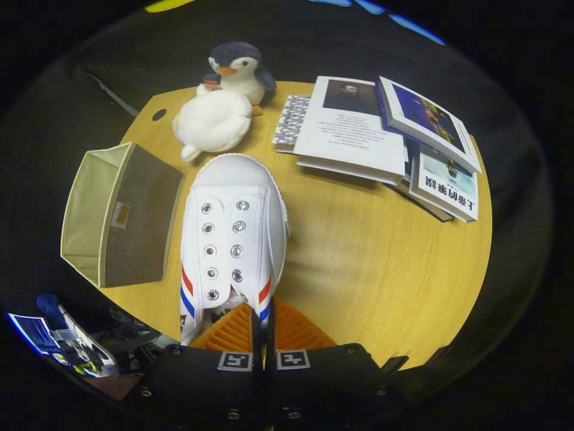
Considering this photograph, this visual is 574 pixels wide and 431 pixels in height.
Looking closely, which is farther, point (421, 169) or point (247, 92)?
point (247, 92)

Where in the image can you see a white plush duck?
[213, 123]

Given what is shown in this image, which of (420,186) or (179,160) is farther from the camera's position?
(179,160)

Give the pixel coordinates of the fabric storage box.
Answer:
(121, 215)

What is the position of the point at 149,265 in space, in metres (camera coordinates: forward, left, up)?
(0.248, 0.217, -0.091)

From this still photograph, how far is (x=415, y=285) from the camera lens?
0.255 m

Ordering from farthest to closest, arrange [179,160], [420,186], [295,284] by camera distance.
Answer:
[179,160] > [295,284] > [420,186]

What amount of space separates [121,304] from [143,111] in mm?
597

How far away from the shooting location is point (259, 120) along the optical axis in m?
0.334

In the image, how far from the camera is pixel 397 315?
24.6 centimetres

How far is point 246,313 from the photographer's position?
110 mm

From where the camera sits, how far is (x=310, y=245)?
0.914 ft

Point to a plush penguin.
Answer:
[237,69]

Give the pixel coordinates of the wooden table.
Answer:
(366, 269)

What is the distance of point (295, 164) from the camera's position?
0.307 m

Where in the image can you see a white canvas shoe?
[234, 221]

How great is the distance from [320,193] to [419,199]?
16.5cm

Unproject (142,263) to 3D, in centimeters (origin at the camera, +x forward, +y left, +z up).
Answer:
(23.0, 21.8, -8.3)

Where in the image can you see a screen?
[36, 331]

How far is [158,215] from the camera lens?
26.6 centimetres

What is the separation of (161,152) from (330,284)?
427mm

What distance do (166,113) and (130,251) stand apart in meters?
0.402

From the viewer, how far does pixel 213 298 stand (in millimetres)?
114
